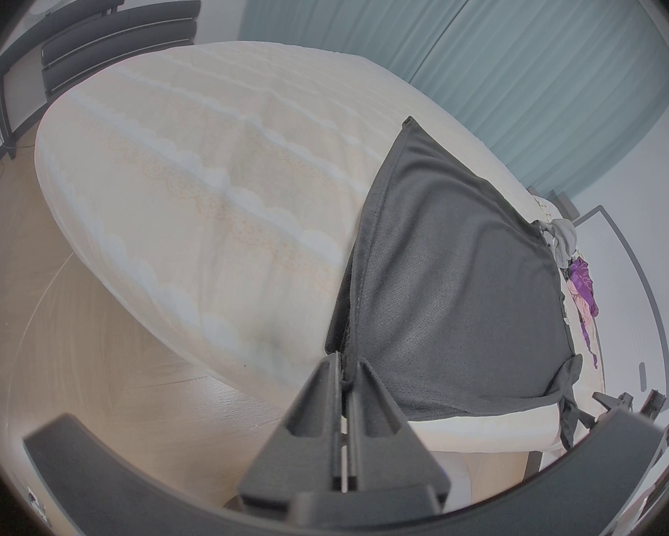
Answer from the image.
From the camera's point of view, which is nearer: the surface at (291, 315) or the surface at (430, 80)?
The surface at (291, 315), it seems.

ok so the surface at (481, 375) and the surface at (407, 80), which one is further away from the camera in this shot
The surface at (407, 80), it's more distant.

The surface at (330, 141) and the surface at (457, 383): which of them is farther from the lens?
The surface at (330, 141) is further away.

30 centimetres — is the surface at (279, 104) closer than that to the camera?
Yes.

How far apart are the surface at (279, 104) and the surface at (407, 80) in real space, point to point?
My estimate is 151.4 centimetres.

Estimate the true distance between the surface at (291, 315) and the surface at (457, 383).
Just about 14.2 centimetres.

